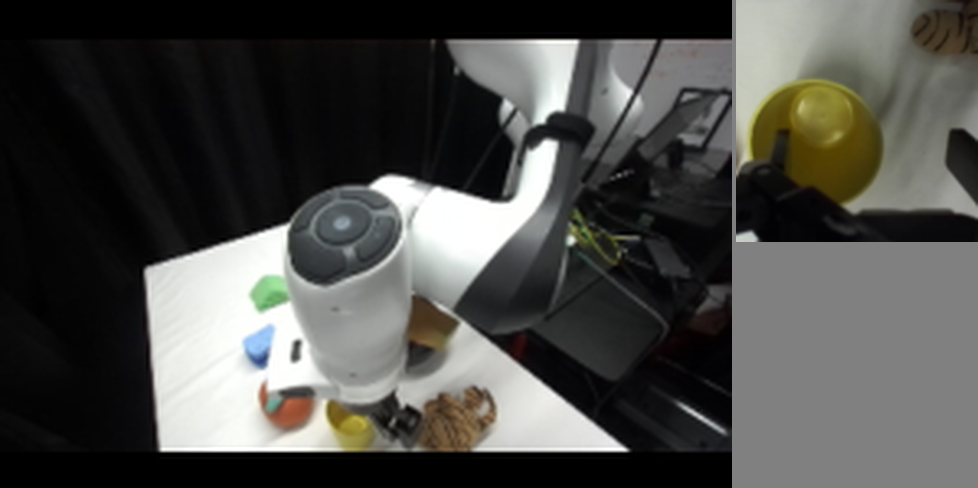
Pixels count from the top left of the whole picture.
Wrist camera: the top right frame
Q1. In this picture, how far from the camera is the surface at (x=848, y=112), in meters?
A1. 0.217 meters, roughly.

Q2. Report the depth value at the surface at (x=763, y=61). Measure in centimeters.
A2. The depth is 23.4 centimeters.

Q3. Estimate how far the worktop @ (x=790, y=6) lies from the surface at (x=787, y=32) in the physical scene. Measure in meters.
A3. Approximately 0.021 meters.

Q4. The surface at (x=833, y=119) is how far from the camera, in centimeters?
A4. Somewhere near 21.9 centimeters.

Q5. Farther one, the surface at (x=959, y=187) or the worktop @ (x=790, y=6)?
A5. It would be the surface at (x=959, y=187).

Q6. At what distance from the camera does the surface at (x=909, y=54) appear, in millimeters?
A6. The surface at (x=909, y=54) sits about 236 millimeters away.

